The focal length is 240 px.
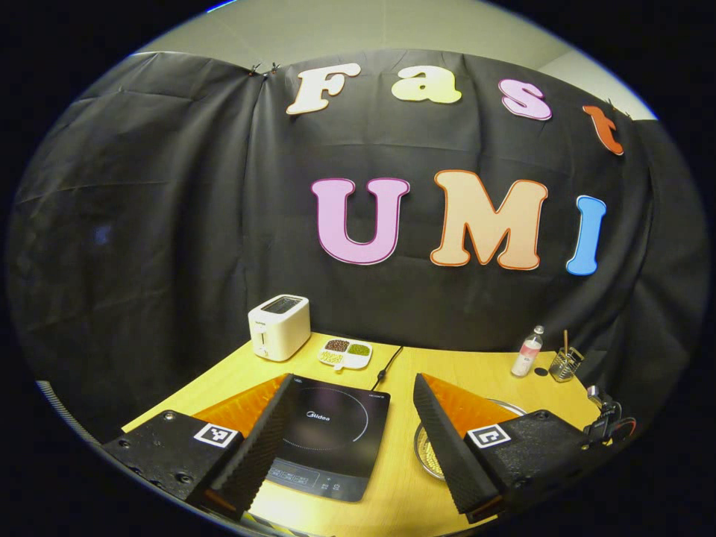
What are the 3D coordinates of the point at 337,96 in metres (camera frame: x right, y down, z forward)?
(-0.068, -0.672, 0.616)

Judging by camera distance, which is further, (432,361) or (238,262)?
(238,262)

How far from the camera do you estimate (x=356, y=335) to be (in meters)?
0.778

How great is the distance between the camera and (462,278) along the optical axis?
0.640 metres

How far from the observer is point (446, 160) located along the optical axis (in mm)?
555

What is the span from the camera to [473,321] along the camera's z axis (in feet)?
2.174

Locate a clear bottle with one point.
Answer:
(525, 351)

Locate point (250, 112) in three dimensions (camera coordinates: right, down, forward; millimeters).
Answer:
(-420, -698, 677)

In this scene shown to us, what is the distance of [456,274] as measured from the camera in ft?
2.101

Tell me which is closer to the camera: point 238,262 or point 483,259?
point 483,259

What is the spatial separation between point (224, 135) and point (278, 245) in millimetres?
527

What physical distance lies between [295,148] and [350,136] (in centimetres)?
19.7

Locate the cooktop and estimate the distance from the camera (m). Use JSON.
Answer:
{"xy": [327, 441], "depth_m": 0.311}

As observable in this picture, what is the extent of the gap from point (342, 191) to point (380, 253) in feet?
0.777

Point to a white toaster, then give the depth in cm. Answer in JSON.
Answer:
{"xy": [280, 327], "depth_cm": 59.9}

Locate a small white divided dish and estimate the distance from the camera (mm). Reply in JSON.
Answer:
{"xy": [345, 353], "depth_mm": 672}

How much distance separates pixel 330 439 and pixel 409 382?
0.988 ft

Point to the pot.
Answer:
(426, 450)

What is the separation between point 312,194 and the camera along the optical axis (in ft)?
2.300

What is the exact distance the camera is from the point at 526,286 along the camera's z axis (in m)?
0.586

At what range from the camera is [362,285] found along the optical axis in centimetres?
73.0
